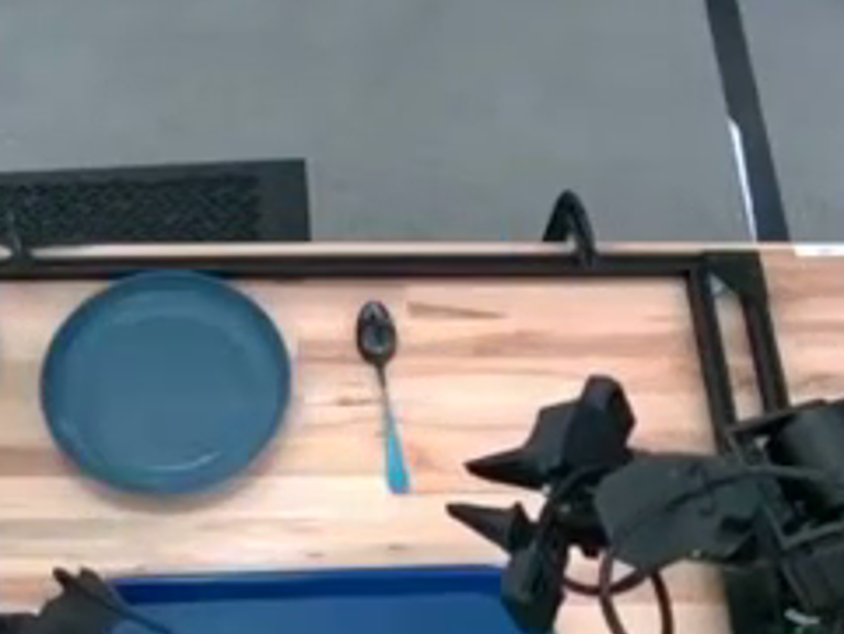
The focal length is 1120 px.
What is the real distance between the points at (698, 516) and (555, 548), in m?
0.136
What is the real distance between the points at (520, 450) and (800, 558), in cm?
30.8
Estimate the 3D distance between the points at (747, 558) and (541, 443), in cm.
13.6
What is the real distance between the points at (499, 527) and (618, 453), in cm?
9.2
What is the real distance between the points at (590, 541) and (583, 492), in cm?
7.1
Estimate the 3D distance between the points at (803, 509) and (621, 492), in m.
0.109
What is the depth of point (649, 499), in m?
0.601
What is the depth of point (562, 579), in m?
0.698
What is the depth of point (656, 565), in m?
0.702
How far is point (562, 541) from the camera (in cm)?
71.1
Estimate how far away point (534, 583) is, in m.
0.675
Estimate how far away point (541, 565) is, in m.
0.681
